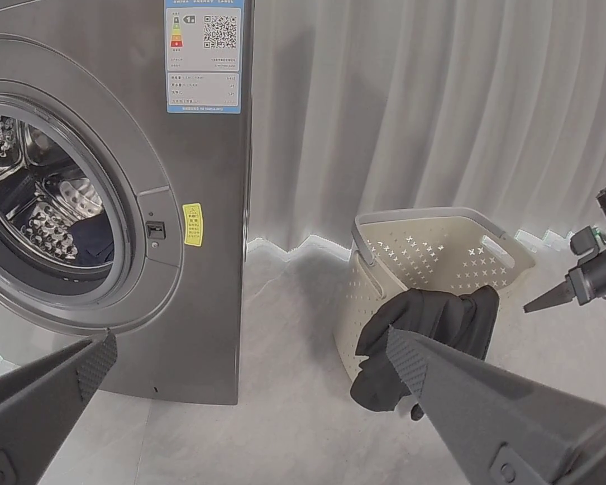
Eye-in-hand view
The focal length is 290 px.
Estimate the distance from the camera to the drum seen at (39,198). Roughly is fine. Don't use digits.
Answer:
twenty inches
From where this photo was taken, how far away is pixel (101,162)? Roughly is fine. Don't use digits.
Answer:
ten inches
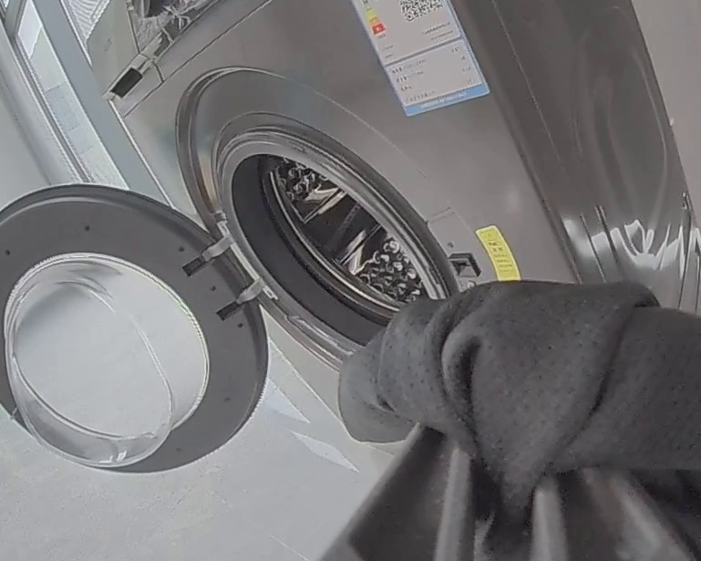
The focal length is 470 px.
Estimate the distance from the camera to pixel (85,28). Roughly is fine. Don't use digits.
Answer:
ninety-four inches
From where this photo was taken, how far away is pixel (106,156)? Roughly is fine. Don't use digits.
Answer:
one hundred nineteen inches
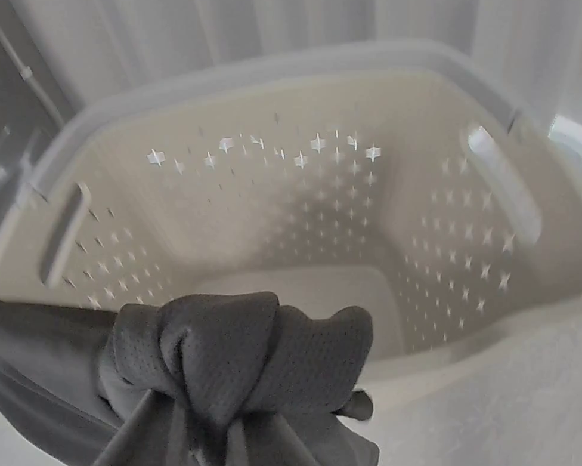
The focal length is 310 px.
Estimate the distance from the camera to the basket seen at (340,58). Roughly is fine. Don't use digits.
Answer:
ten inches
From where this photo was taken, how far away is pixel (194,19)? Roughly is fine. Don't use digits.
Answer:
nineteen inches
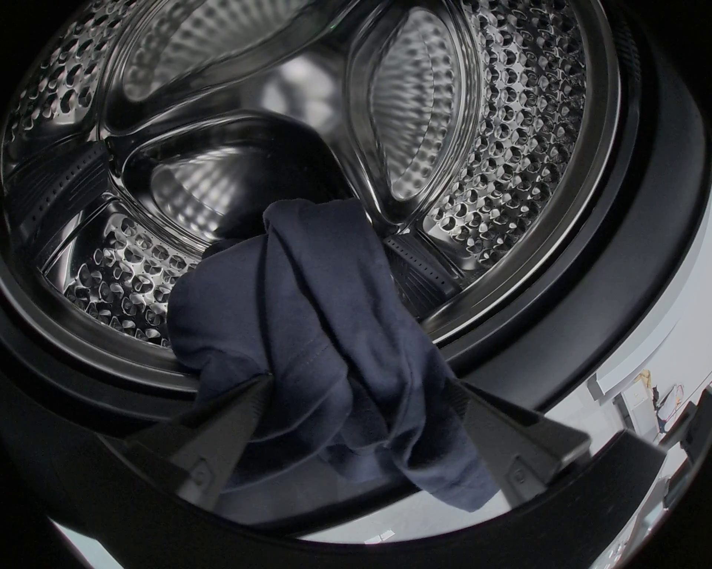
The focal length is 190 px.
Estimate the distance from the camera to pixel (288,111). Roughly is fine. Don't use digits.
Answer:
six inches
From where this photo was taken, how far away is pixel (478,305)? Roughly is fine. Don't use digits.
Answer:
five inches
